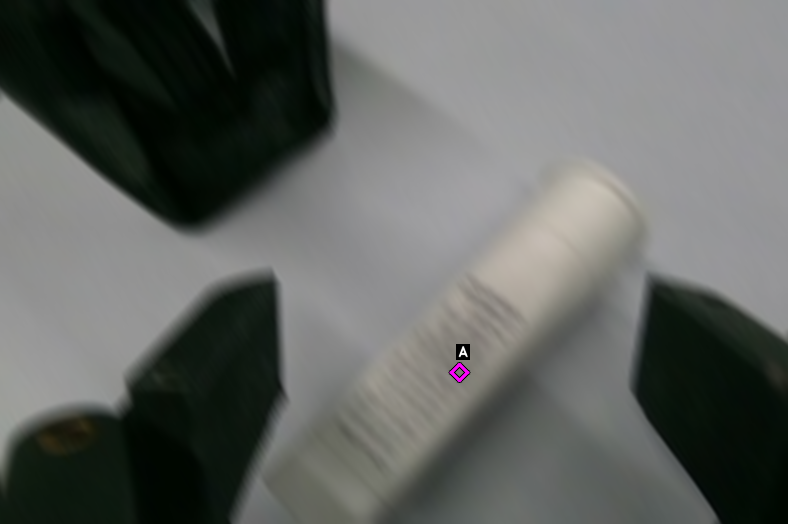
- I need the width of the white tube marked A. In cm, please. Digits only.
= 1.9
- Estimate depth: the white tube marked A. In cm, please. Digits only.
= 10.0
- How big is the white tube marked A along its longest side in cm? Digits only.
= 8.8
